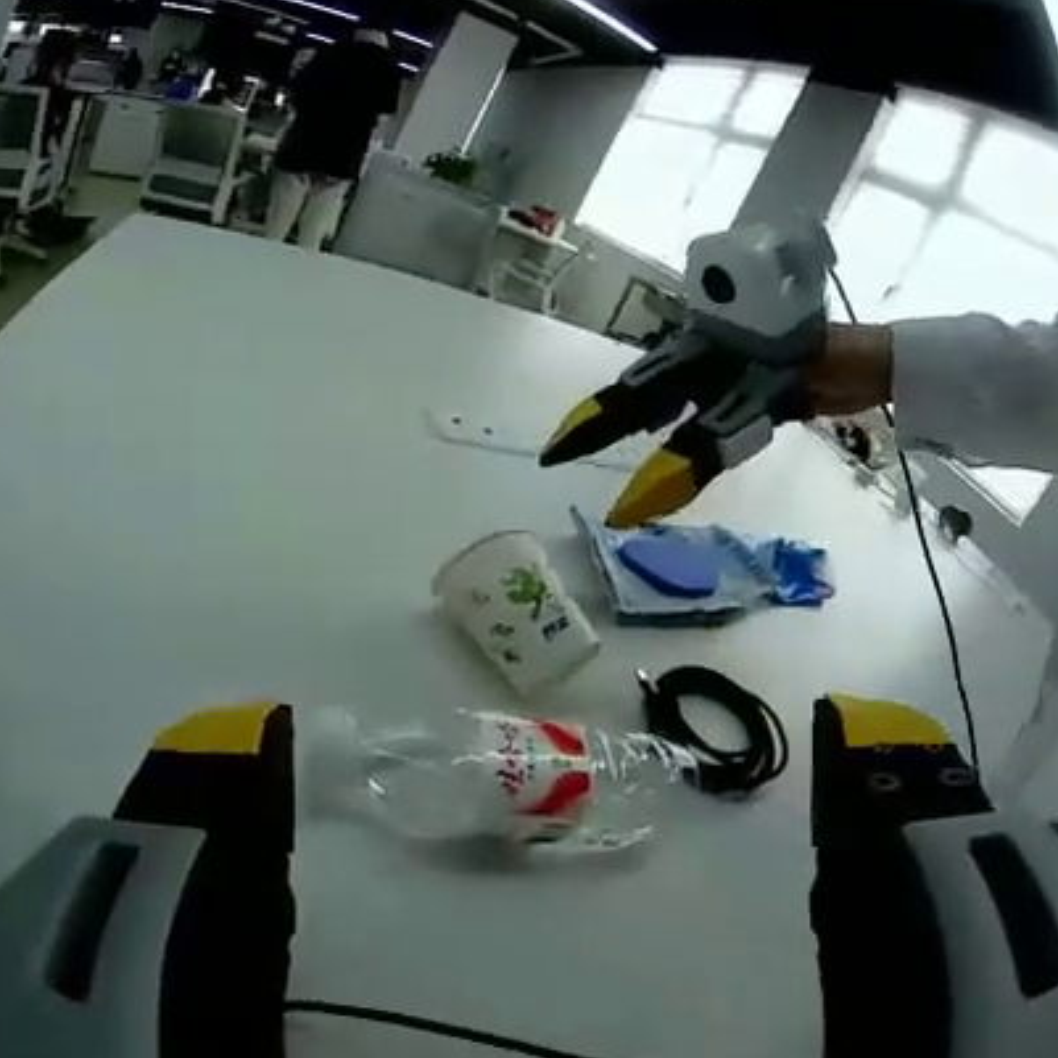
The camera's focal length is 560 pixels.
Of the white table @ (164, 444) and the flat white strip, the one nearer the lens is the white table.
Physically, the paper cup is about 9.0 cm in length.
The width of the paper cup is 5.7 cm.
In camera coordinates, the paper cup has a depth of 28.2 cm.
